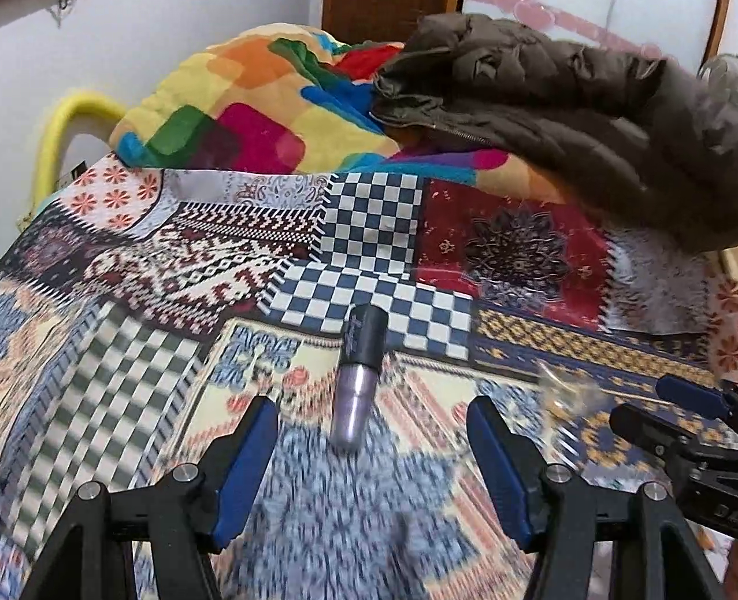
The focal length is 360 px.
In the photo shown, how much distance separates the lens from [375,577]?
0.14 m

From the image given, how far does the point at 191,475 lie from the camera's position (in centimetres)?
6.9

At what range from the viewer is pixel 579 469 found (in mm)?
178

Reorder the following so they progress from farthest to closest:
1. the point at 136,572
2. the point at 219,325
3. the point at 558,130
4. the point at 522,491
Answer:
the point at 558,130
the point at 219,325
the point at 136,572
the point at 522,491

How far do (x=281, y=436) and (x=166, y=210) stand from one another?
1.227 ft

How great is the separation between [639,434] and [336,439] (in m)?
0.17

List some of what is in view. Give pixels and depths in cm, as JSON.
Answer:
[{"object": "bright blanket", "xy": [257, 113], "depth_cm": 41.7}, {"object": "single brown jacket", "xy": [575, 113], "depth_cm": 28.3}, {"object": "patchwork bedspread", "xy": [151, 311], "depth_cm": 24.4}]

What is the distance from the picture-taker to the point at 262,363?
224mm

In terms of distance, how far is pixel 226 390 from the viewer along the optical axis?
208mm

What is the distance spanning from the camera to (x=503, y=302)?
1.079 ft

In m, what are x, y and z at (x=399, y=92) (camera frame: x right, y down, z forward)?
(0.042, -0.294, 0.439)

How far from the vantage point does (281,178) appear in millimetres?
390

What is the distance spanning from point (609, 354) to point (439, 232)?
19.5 centimetres

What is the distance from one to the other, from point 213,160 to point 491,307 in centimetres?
37.9

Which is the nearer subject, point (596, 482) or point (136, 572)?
point (136, 572)

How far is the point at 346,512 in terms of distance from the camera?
16.2cm

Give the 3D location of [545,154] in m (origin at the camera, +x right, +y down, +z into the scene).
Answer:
(0.174, -0.146, 0.300)

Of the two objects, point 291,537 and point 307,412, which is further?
point 307,412
